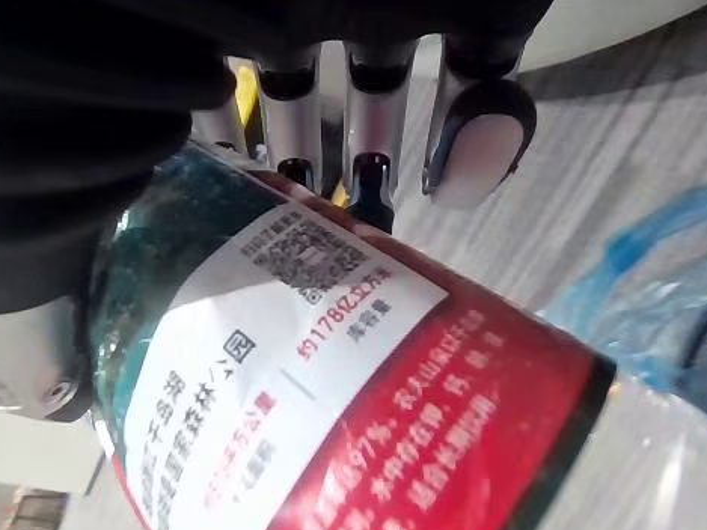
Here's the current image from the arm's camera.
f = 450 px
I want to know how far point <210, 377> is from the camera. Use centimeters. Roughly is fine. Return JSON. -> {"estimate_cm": 7}
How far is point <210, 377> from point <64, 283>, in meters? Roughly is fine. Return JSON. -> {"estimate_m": 0.03}
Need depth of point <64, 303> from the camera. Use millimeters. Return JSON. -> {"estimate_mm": 70}
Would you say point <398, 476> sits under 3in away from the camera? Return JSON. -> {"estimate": true}
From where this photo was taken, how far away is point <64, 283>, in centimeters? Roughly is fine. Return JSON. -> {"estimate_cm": 7}
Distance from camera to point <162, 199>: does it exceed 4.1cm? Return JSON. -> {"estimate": true}
